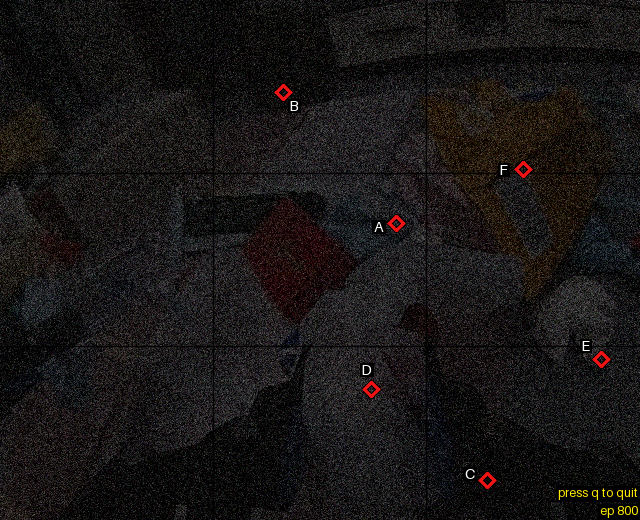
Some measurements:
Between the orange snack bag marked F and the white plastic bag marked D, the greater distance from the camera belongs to the orange snack bag.
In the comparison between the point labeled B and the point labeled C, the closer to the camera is the point labeled C.
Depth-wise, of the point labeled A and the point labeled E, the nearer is the point labeled E.
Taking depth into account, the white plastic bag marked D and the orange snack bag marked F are 125 mm apart.
